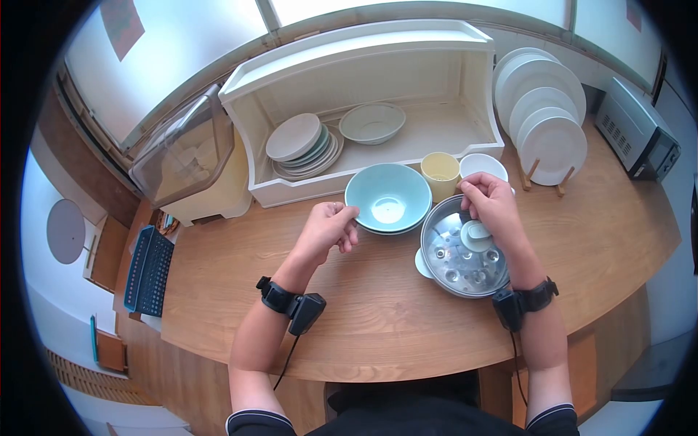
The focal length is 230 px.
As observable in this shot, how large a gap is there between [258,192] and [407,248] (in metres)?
0.347

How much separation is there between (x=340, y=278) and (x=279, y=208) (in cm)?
23.1

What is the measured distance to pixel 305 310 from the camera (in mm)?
286

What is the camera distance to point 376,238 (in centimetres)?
42.6

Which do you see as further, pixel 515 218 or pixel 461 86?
pixel 461 86

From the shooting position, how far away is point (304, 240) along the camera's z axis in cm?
30.2

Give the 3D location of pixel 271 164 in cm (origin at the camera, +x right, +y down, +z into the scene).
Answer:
(-25.2, -15.6, 54.6)

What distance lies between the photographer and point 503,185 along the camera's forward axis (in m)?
0.273

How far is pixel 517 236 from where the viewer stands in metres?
0.246

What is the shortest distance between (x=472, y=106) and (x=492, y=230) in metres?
0.394

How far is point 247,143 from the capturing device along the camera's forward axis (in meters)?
0.443

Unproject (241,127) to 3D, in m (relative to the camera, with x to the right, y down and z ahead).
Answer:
(-0.282, -0.218, 0.416)

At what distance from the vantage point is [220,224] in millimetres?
513

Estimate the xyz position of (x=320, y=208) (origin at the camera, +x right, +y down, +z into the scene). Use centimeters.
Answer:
(-7.0, -2.3, 33.9)

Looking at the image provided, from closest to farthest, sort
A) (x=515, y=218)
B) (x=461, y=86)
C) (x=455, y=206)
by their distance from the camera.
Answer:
(x=515, y=218) < (x=455, y=206) < (x=461, y=86)

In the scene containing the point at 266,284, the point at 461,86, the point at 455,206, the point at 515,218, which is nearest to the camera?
the point at 515,218

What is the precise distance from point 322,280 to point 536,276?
355 millimetres

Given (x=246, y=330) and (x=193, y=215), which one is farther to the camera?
(x=193, y=215)

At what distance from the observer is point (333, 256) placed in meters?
0.427

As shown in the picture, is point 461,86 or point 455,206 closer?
point 455,206

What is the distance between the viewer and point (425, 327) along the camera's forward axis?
330 mm

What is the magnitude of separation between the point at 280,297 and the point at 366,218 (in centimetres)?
21.2

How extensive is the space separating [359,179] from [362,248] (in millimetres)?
128
